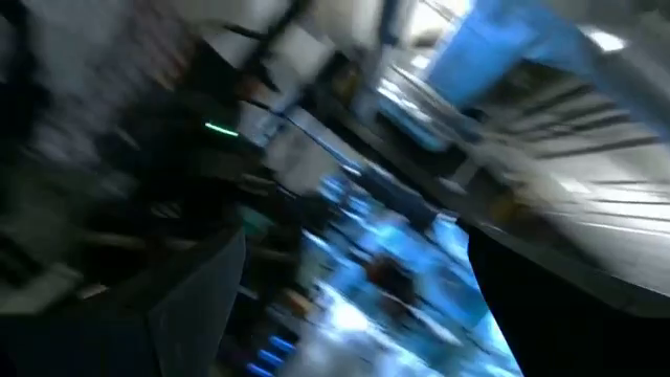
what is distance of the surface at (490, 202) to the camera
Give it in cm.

451.9 cm

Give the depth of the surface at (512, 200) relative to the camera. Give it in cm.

457.7 cm

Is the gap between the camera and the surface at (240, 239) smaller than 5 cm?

nope

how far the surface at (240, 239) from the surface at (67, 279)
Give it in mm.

824 mm

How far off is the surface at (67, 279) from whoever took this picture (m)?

0.708 m

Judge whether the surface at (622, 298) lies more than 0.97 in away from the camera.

yep

